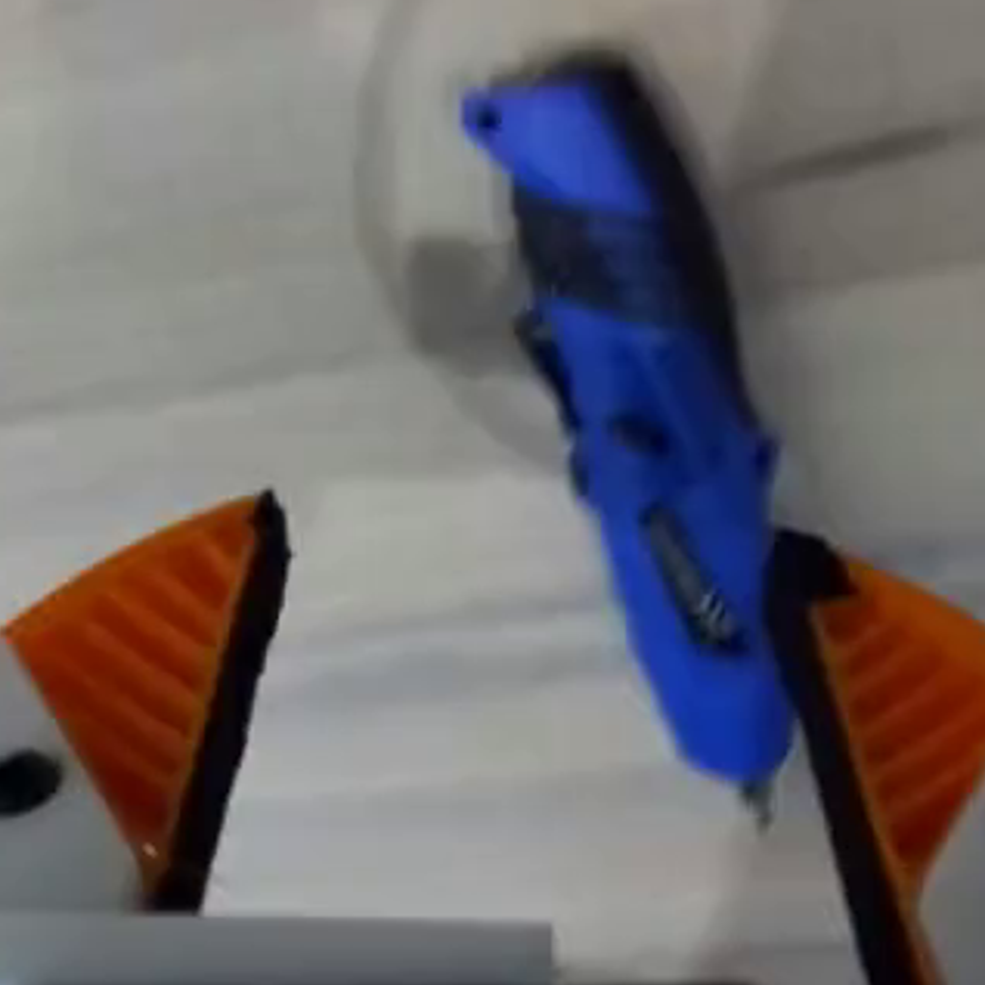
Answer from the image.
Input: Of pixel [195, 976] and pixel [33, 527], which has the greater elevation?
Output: pixel [195, 976]
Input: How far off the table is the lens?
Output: 31.3 cm
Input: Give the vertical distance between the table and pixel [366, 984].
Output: 24.8 cm
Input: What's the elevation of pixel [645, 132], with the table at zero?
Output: 3.0 cm
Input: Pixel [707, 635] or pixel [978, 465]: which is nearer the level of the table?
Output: pixel [978, 465]
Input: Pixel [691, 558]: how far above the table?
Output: 4.1 cm
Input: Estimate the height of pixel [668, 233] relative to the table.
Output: 3.3 cm
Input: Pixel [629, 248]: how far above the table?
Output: 3.6 cm
